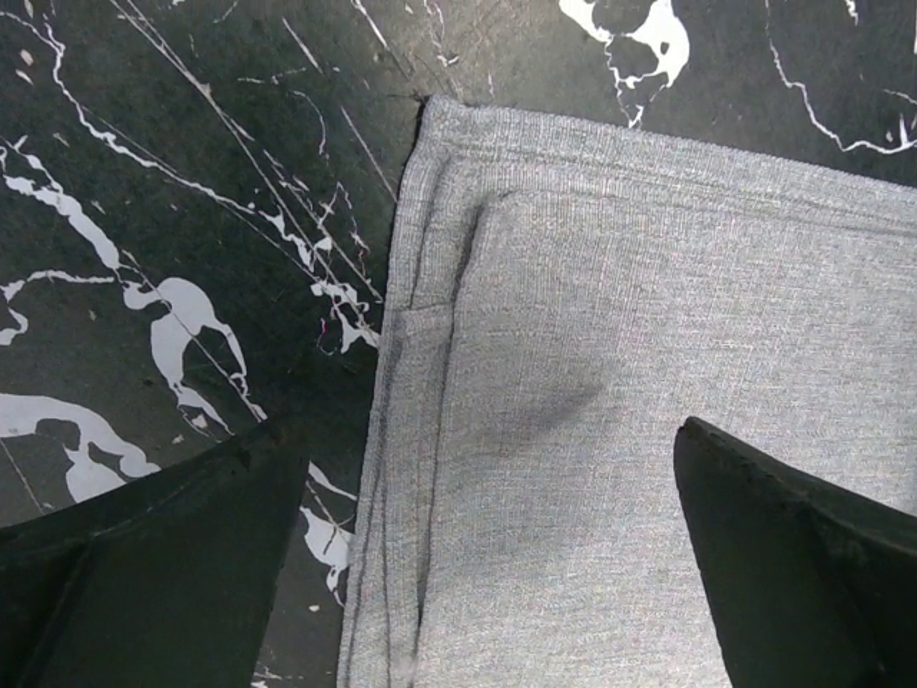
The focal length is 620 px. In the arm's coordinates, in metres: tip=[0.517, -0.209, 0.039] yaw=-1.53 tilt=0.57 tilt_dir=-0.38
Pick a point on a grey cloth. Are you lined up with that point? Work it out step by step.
Grey cloth: pixel (646, 280)
Spot straight below the gripper: (471, 390)
Error right in the image ≈ 0.048 m
Error up in the image ≈ 0.028 m
Image right, in the arm's axes = (cos(yaw), sin(yaw)) = (cos(-1.53), sin(-1.53)) = (0.041, -0.999)
Image up, in the arm's axes = (-sin(yaw), cos(yaw)) = (0.999, 0.041)
Move = error right × image right + error up × image up = 0.048 × (0.041, -0.999) + 0.028 × (0.999, 0.041) = (0.030, -0.047) m
Target = tip + move = (0.517, -0.209) + (0.030, -0.047) = (0.547, -0.256) m
Length of the move = √(0.030² + (-0.047)²) = 0.056 m
Lined up (within 0.02 m)? 0.056 ≥ 0.02, so no
